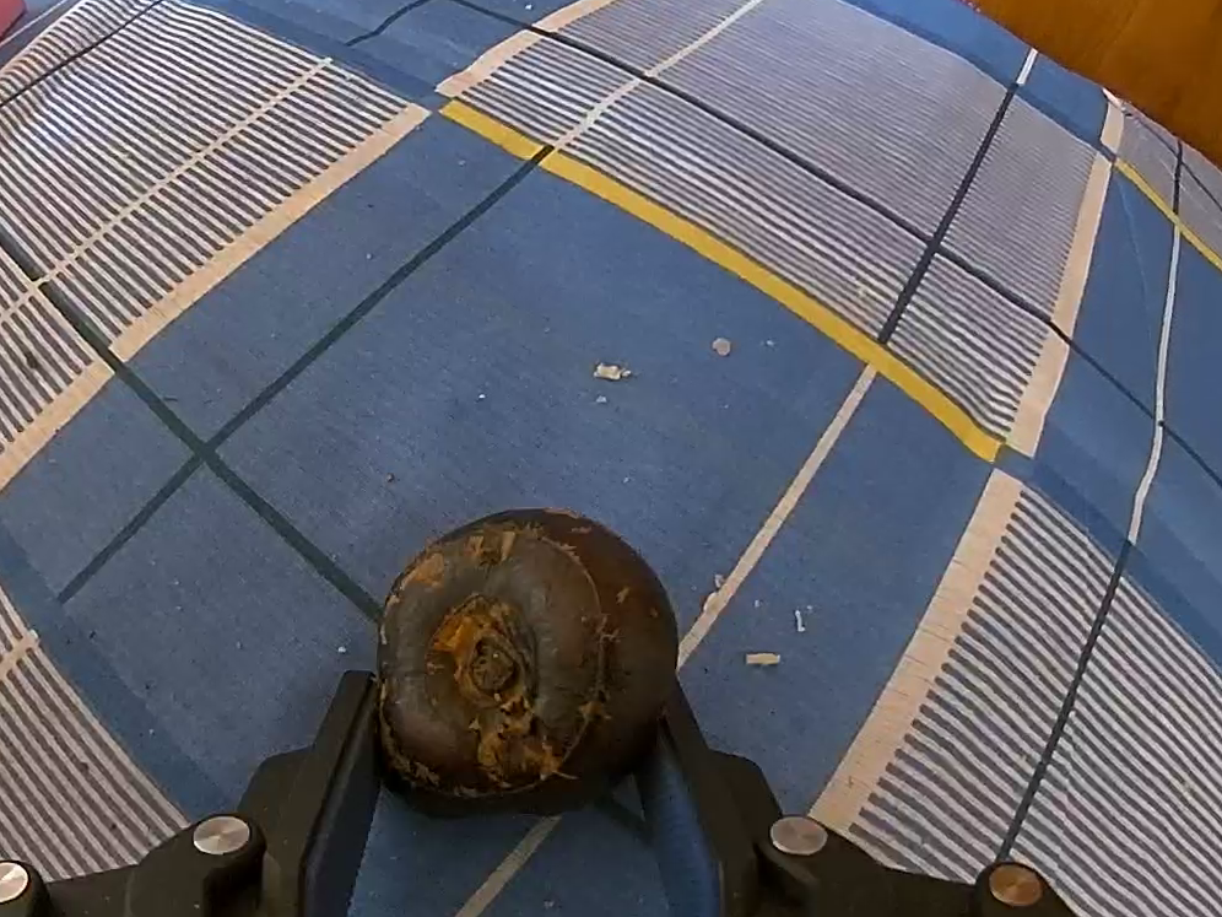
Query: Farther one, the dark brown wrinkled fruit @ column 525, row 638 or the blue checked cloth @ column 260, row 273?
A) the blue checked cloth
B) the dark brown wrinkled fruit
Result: A)
